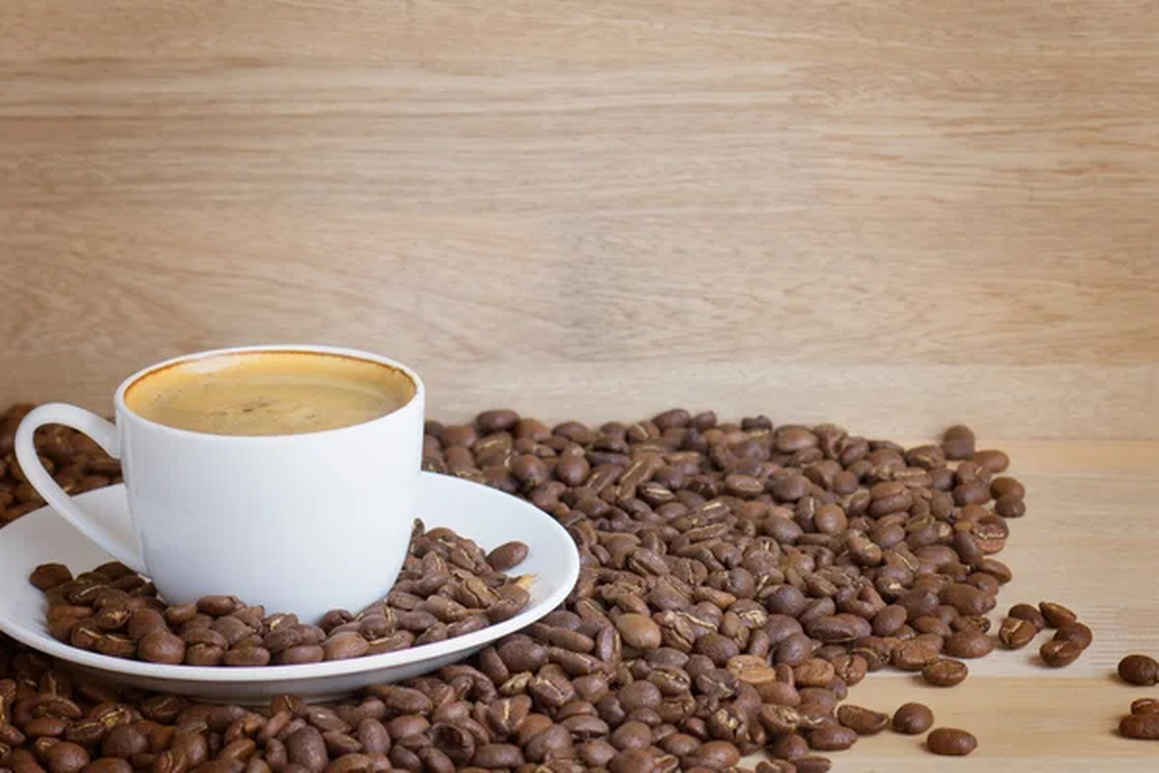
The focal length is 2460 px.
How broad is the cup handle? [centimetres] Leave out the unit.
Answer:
2.1
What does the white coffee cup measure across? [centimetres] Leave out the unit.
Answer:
5.8
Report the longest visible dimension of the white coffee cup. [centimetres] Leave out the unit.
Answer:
8.9
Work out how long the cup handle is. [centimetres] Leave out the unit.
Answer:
4.6
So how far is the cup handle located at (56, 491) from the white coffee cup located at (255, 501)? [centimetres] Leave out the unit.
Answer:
6.1
